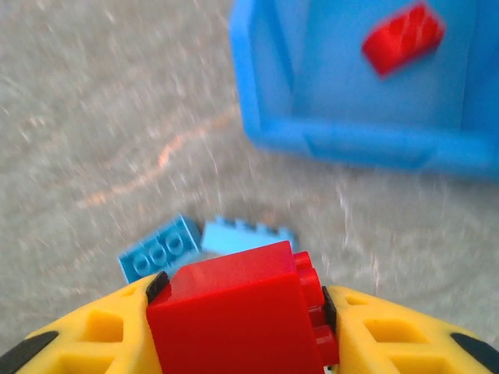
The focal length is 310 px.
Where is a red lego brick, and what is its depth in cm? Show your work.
Pixel: (226, 331)
Endpoints: (155, 343), (307, 306)
Size in pixels = √((307 - 155)² + (343 - 306)²) = 156 px
Actual size ≈ 3.3 cm
Distance from the camera = focal length × actual size / size in pixels = 310 × 3.3 / 156 = 6.6 cm
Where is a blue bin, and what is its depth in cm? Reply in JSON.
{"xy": [344, 146], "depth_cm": 18.7}
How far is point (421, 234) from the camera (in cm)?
20.8
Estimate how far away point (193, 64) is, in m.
0.293
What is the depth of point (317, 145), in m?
0.192
